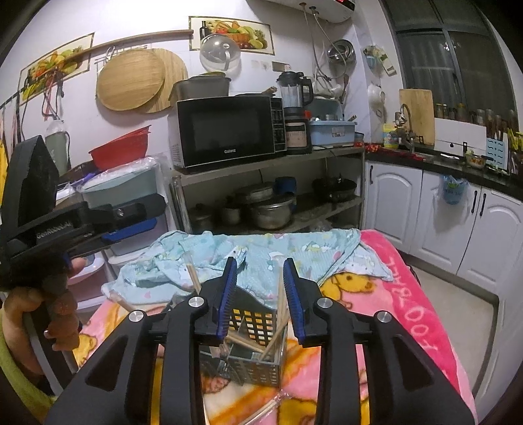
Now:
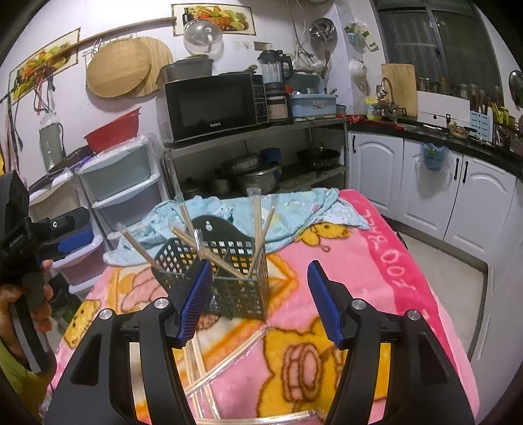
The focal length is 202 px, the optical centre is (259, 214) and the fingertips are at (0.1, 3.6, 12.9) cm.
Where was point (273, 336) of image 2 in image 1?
[288, 405]
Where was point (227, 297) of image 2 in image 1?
[238, 367]
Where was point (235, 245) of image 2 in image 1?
[252, 315]
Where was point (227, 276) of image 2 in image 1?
[243, 354]
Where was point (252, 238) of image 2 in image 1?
[274, 310]
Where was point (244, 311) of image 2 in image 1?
[257, 377]
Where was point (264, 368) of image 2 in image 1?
out of view
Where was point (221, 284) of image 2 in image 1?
[234, 360]
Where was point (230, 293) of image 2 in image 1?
[242, 364]
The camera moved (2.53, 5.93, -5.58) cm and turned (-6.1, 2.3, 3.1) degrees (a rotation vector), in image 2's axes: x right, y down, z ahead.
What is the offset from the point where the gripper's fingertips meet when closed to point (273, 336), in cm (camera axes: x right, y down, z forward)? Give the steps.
Match in image 1: (288, 405)
Lens distortion: too large to triangulate
Depth by eye ≈ 26.9 cm
Right of the camera ≈ 2.1 cm
Down from the camera ≈ 18.8 cm
Offset = (right, down, depth) − fingertips = (2.1, 18.8, 26.9) − (0.1, 3.6, 12.9) = (2.0, 15.2, 14.0) cm
If I closed now, would that point be between the fingertips? no
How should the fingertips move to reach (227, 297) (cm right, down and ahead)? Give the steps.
Match in image 1: (238, 367)
Lens distortion: too large to triangulate
Depth by eye ≈ 27.9 cm
Right of the camera ≈ -4.8 cm
Down from the camera ≈ 12.4 cm
Offset = (right, down, depth) − fingertips = (-4.8, 12.4, 27.9) − (0.1, 3.6, 12.9) = (-4.9, 8.8, 15.0) cm
If I closed now, would that point be between the fingertips? no
